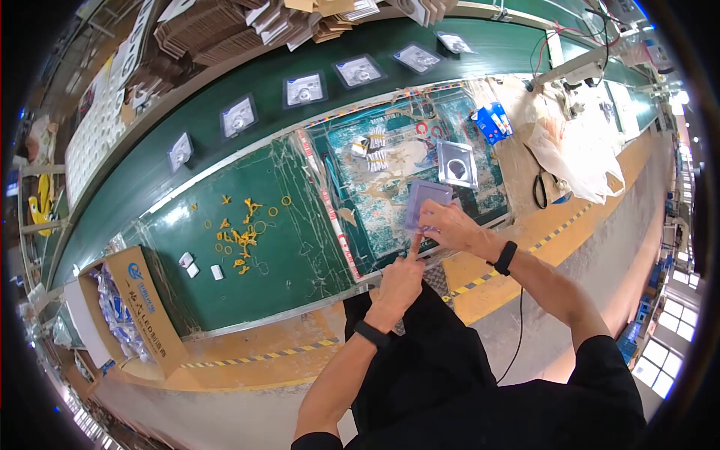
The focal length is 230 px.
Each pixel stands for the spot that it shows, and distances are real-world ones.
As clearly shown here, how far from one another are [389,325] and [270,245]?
313 mm

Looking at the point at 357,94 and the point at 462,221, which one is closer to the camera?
the point at 462,221

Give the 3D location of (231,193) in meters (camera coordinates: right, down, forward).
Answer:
(-0.297, -0.066, 0.479)

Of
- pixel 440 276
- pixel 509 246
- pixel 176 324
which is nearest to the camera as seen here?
pixel 509 246

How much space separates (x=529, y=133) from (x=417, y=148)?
1.200 ft

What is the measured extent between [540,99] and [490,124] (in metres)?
0.299

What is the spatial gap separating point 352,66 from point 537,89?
23.04 inches

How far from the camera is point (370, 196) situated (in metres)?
0.501

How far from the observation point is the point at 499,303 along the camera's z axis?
1457mm

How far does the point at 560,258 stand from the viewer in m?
1.423

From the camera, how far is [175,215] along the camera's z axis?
1.541 ft

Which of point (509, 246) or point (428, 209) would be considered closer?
point (509, 246)

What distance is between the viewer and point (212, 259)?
492mm

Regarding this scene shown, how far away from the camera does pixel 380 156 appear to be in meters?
0.460

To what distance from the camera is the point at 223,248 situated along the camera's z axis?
491mm

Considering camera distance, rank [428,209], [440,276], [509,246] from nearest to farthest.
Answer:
[509,246]
[428,209]
[440,276]

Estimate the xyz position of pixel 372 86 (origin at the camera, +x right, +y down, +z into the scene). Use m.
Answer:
(0.034, -0.321, 0.478)

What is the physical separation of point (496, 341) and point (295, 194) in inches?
81.15

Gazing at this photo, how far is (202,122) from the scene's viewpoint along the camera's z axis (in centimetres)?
46.2

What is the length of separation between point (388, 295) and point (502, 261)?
0.717ft

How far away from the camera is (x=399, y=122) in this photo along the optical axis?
0.483 metres

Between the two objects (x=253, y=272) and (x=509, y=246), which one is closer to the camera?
(x=509, y=246)

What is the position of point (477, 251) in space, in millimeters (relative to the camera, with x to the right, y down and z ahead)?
(222, 55, 387)
